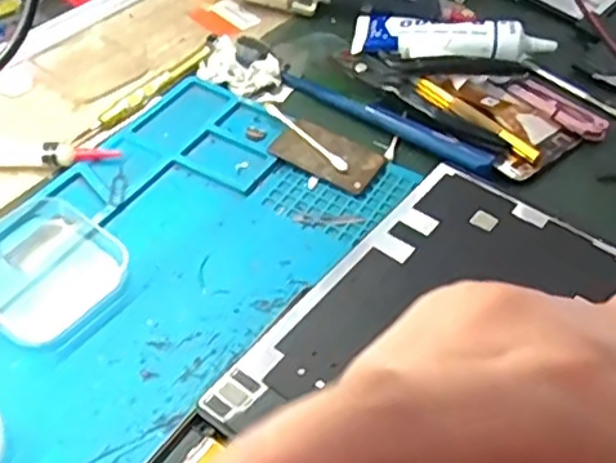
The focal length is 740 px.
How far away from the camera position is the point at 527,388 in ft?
0.473

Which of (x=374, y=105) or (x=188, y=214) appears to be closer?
(x=188, y=214)

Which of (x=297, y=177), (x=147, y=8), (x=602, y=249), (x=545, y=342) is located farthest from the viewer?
(x=147, y=8)

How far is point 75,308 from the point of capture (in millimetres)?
346

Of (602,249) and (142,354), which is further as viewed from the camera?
(602,249)

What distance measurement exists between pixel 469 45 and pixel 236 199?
7.74 inches

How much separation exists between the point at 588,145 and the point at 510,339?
0.322 m

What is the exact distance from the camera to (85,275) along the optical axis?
0.358 metres

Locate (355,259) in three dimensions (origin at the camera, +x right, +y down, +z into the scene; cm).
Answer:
(2.3, 1.4, 35.8)

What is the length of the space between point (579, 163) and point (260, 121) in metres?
0.193

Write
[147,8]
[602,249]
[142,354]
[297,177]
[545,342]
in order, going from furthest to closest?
[147,8]
[297,177]
[602,249]
[142,354]
[545,342]

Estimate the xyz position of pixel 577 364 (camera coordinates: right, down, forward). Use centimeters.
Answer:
(5.6, 2.7, 15.0)

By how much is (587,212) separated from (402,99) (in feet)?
0.423

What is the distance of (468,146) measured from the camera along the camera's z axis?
426mm

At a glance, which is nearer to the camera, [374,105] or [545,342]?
[545,342]

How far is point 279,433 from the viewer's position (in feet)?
0.447

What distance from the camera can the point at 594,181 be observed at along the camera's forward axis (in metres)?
0.424

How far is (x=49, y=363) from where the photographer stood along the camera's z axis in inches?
12.83

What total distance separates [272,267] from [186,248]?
1.76 inches

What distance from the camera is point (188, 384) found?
1.065ft

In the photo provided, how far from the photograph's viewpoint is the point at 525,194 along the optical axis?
402 millimetres

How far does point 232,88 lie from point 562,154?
0.207 metres

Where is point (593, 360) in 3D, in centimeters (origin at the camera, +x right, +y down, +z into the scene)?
(6.0, 2.7, 15.3)
